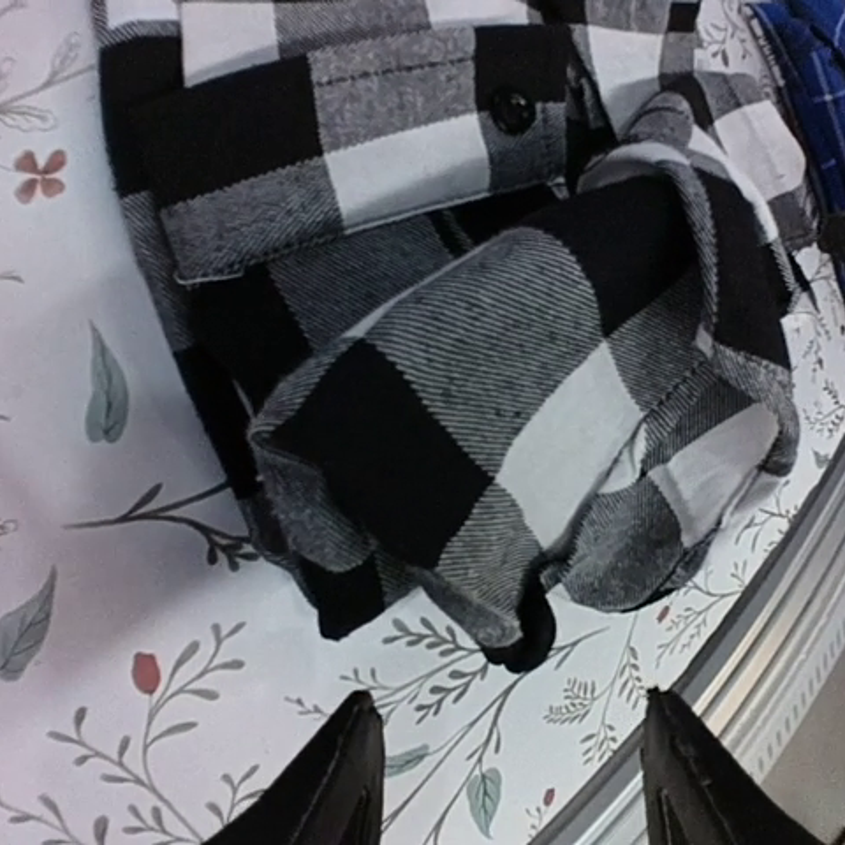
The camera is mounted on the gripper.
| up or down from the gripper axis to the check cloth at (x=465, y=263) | Up. |
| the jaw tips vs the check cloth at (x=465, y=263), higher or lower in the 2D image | Lower. |
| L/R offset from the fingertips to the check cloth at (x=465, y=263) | 0.9 centimetres to the left. |
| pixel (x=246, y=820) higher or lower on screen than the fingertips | Lower. |
